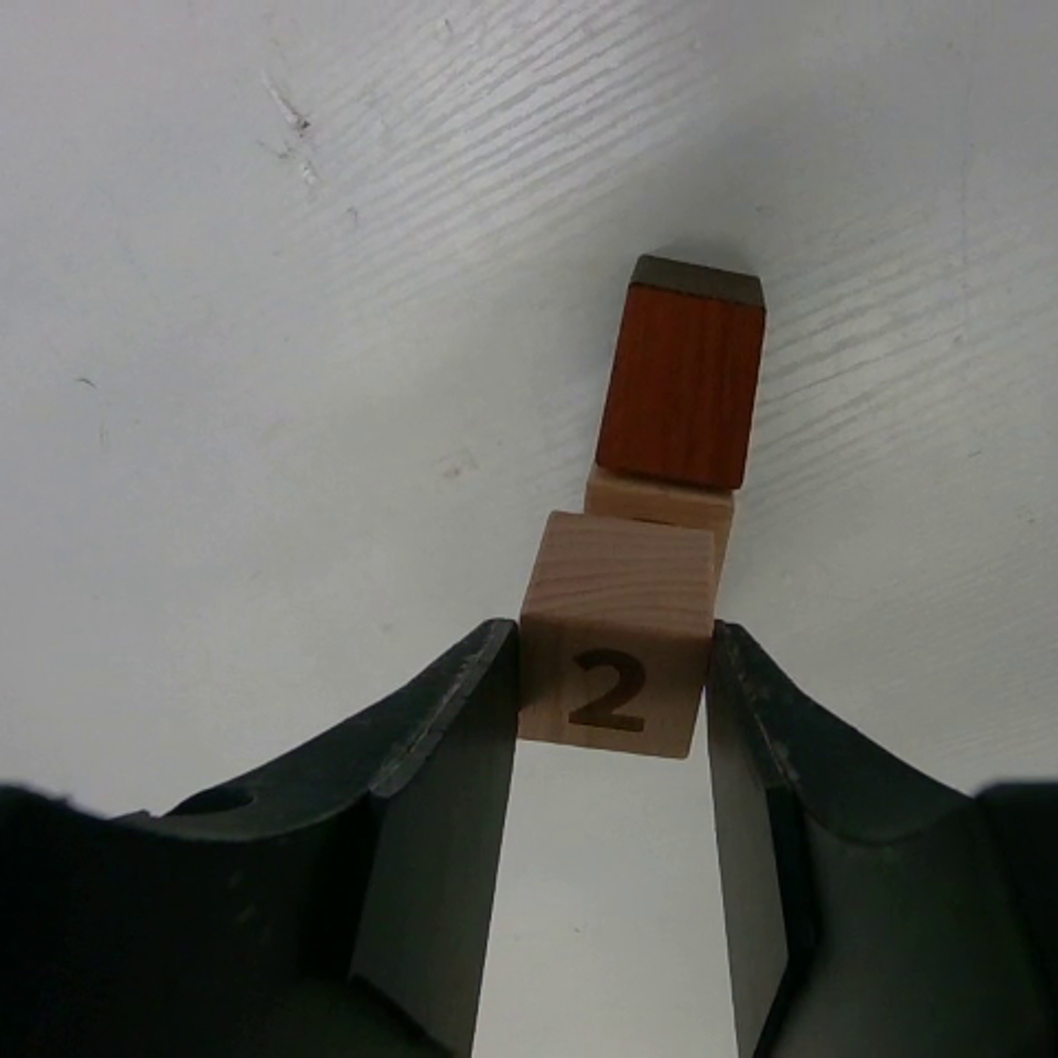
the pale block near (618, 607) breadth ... 30 millimeters.
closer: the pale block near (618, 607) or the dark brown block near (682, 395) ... The pale block.
